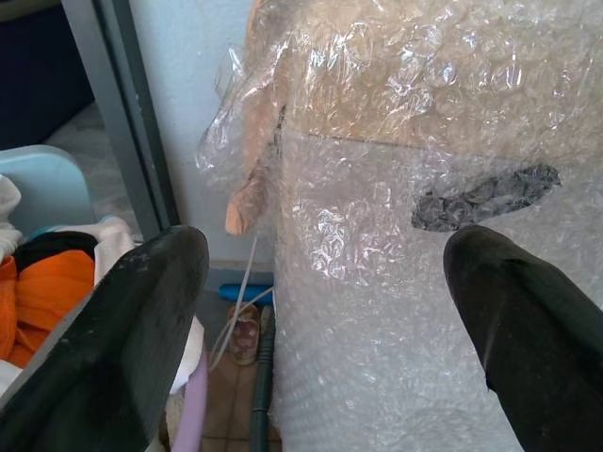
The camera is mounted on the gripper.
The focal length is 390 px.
Would pixel (478, 40) be farther from the viewpoint than pixel (26, 202)?

no

Would pixel (561, 398) be farther from the viewpoint than pixel (424, 201)?

no

Would pixel (387, 128) be farther from the viewpoint than pixel (502, 22)?

yes

Give me the range from the camera to pixel (502, 389). [millimeters] Leave out the unit.

77

